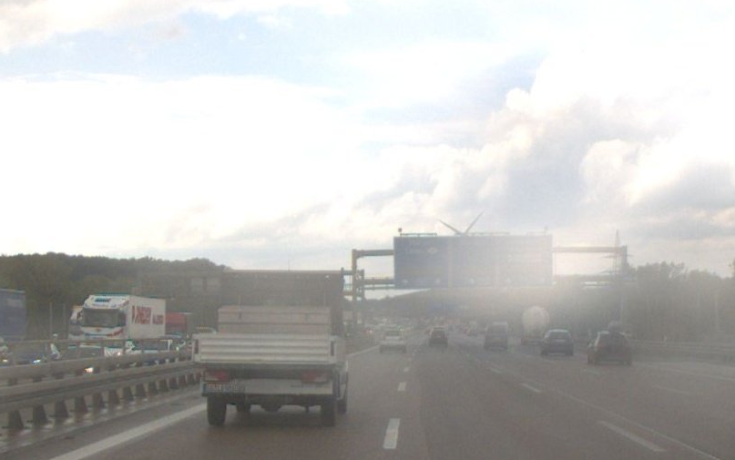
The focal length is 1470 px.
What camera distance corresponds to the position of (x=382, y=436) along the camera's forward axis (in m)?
20.0

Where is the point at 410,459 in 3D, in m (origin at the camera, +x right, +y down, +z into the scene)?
(0.49, 2.52, 16.88)

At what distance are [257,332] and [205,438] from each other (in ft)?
7.90

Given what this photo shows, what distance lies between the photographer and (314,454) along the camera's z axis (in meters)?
17.5

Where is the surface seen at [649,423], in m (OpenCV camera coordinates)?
(4.55, 2.97, 23.38)

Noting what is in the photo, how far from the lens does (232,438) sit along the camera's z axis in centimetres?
2006

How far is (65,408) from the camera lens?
23031mm

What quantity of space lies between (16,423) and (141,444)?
9.22ft

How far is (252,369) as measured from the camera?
20.0m

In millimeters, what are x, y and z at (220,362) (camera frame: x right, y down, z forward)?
(-1963, 1714, 19906)

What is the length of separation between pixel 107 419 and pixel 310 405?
3.43 meters

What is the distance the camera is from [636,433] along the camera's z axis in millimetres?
21131

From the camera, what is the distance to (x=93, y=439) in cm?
1968

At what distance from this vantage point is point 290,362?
19.8 meters

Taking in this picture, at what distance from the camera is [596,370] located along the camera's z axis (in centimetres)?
5569
